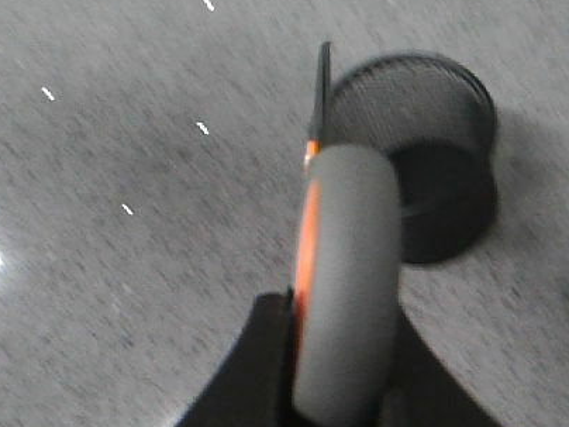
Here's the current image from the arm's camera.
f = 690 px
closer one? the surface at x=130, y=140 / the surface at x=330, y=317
the surface at x=330, y=317
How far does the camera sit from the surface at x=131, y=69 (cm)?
52.0 centimeters
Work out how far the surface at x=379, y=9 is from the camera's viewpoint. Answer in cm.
47.1 centimeters
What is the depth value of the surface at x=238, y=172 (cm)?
45.8 centimeters
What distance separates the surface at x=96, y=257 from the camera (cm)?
46.7 centimeters
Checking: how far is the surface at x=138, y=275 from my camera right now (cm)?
45.2 centimeters
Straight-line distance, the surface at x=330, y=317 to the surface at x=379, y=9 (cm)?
42.6 centimeters
